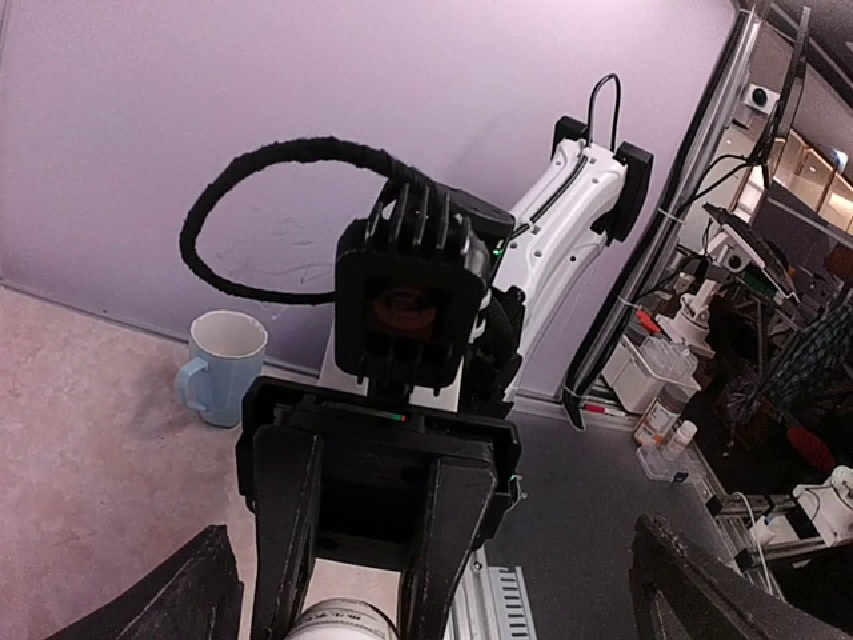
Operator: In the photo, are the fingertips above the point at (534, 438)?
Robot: No.
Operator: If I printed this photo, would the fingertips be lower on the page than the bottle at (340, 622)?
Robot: No.
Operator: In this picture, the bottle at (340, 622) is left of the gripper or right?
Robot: It's left for the bottle at (340, 622).
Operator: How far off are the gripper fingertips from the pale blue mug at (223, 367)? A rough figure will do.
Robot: It measures 39 centimetres.
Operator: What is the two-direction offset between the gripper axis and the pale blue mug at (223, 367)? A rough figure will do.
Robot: It's 20 centimetres to the left and 14 centimetres down.
